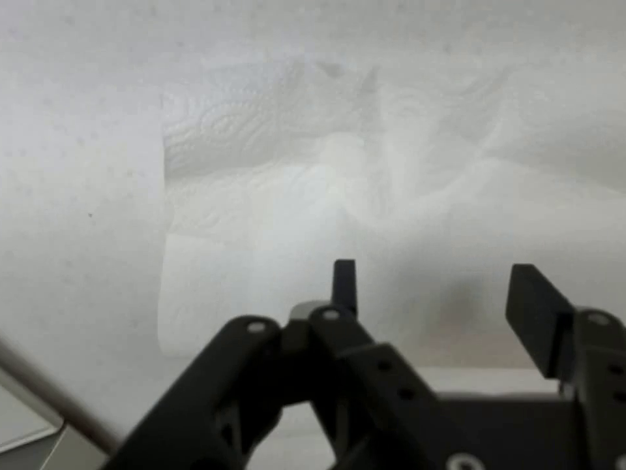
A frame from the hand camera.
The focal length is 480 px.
Now determine: the darker fleck at pixel [93, 222] or point [144, 445], which is farther from the camera?
darker fleck at pixel [93, 222]
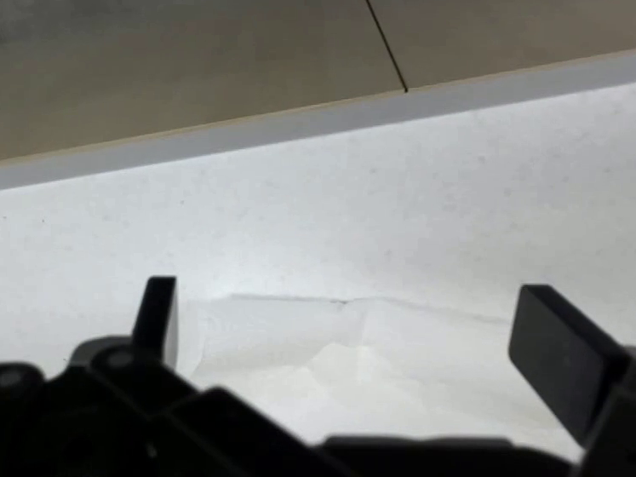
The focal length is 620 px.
Now determine: point [285, 193] or the white paper towel at pixel [364, 384], which is farther from the camera?
white paper towel at pixel [364, 384]
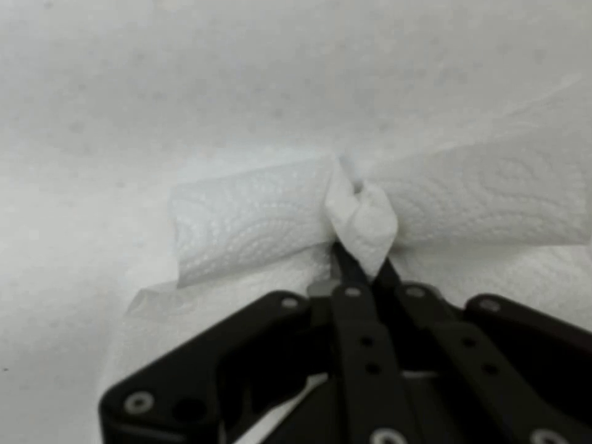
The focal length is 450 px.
Now determine: point [505, 28] or point [153, 253], which is farther from the camera?
point [153, 253]
